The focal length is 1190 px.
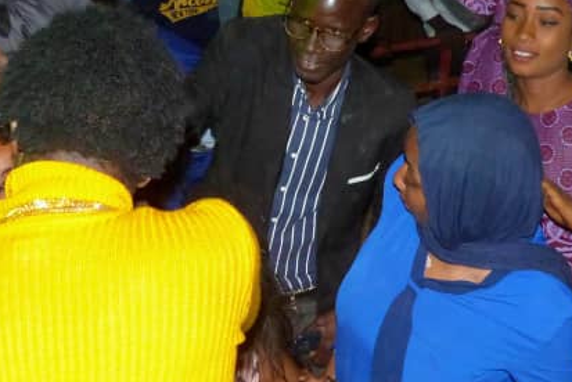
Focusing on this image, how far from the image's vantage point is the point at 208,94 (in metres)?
4.09

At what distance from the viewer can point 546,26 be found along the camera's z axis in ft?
11.7

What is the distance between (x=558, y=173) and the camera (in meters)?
3.51

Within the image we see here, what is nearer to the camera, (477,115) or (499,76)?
(477,115)

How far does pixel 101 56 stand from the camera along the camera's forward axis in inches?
79.4

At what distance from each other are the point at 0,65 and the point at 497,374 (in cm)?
190

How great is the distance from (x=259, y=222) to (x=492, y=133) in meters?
1.48

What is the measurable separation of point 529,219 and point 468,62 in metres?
1.23

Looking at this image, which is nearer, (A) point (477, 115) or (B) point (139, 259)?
(B) point (139, 259)

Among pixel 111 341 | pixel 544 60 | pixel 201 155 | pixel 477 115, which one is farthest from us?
pixel 201 155

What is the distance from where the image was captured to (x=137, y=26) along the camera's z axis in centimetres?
213

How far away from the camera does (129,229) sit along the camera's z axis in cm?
186

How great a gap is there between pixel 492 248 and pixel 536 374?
1.01 ft

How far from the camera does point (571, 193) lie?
3.49 m

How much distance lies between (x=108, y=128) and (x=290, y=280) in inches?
89.5

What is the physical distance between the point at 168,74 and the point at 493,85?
76.4 inches

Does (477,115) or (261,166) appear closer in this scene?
(477,115)

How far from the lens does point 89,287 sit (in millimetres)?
1792

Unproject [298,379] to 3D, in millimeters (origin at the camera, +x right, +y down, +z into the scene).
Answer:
(34, 511, 3204)

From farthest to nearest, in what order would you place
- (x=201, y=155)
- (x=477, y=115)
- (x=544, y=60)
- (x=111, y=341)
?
(x=201, y=155) → (x=544, y=60) → (x=477, y=115) → (x=111, y=341)

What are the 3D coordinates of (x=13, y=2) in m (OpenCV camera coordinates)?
(-0.88, -0.61, 3.87)

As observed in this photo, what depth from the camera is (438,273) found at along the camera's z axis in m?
2.89

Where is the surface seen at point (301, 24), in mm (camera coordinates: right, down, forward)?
(51, -557, 4010)
